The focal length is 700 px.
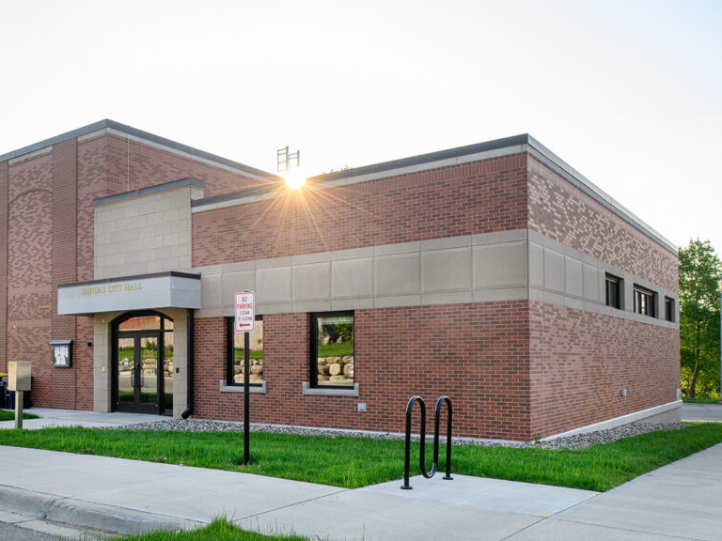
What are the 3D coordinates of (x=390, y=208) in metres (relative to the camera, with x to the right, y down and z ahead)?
(0.62, -1.33, 14.94)

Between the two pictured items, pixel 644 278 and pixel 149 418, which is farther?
pixel 644 278

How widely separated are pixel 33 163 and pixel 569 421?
1924cm

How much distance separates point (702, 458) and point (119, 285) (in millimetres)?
14026

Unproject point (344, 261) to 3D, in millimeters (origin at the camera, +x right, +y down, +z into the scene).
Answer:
(-373, -198, 15537)

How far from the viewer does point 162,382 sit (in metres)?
19.1

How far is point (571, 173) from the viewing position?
15.9 m

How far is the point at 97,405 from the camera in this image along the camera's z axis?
20551mm

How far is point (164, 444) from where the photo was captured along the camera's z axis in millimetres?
12037

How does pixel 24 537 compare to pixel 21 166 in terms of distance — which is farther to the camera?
pixel 21 166

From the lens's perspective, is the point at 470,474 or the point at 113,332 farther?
the point at 113,332

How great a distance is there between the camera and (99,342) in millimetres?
20615

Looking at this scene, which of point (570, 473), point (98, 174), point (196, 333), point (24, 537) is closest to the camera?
point (24, 537)

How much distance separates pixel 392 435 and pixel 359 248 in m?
4.03

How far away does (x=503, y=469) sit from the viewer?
9.63 m

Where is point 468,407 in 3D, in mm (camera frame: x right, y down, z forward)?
(2067, 2641, 13671)

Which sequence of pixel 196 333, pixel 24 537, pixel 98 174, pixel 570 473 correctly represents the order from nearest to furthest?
pixel 24 537
pixel 570 473
pixel 196 333
pixel 98 174

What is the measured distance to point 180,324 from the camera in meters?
18.4

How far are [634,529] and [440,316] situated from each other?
24.9 feet

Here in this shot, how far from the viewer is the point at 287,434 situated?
1429 centimetres

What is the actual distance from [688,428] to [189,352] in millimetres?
12896

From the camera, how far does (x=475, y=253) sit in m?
13.9

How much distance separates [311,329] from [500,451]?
588cm
